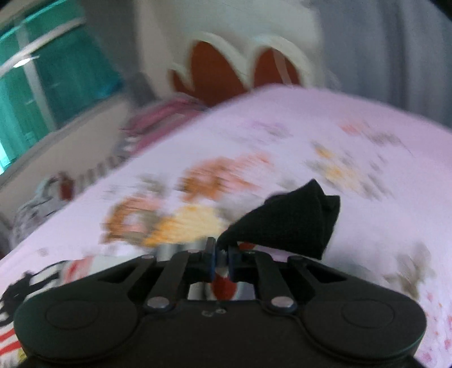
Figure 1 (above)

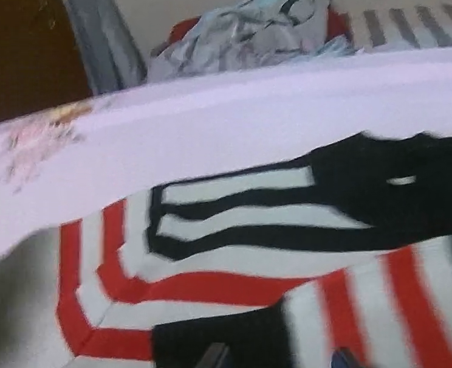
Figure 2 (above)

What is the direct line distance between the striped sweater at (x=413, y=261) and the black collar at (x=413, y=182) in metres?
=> 0.079
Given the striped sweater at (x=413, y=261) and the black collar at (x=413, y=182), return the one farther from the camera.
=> black collar
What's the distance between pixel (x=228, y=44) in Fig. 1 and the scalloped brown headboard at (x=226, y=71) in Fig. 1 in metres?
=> 0.159
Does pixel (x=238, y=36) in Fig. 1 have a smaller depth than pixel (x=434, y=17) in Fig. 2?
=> yes
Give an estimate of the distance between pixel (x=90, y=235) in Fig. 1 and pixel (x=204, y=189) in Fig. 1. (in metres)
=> 0.240
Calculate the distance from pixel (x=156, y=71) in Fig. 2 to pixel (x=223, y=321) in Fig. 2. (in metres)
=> 1.174
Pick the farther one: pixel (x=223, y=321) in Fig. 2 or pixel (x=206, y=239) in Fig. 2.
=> pixel (x=206, y=239) in Fig. 2
